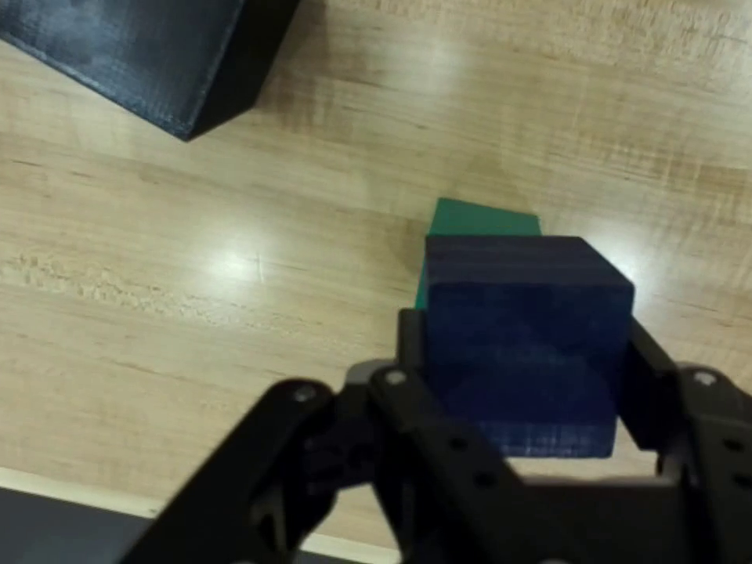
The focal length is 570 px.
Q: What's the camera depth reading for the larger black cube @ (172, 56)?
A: 7 in.
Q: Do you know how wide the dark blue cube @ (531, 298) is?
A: 2 in.
